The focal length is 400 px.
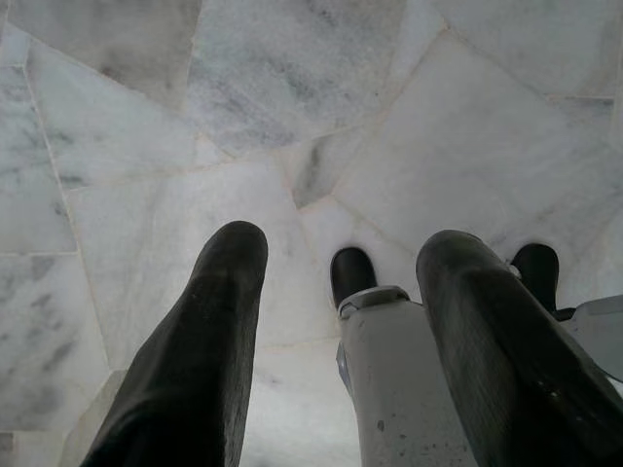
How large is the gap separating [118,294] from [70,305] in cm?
8.8

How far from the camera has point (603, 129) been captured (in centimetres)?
61.2

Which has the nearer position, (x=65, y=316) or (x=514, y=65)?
(x=514, y=65)

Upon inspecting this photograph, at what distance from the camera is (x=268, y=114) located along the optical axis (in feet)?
2.080

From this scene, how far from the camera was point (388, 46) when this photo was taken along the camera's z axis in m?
0.616

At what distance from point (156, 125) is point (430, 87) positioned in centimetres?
44.4

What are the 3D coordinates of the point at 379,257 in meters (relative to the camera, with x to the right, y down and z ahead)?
(0.104, 0.034, 0.643)

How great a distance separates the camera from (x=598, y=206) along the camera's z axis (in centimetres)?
62.1

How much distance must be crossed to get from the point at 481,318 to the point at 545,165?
2.152 ft

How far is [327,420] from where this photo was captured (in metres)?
0.665

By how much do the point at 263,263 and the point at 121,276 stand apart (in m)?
0.656

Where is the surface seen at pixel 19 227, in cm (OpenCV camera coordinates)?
(-50.2, -1.6, 67.4)

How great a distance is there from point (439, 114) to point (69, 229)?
0.638m

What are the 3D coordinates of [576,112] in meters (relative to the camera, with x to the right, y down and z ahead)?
(0.407, -0.193, 0.612)

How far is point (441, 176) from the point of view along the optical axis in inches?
24.76

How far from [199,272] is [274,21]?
643 millimetres

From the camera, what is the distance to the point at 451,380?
0.287ft

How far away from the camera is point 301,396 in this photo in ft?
2.184

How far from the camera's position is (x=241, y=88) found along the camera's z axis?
24.90 inches
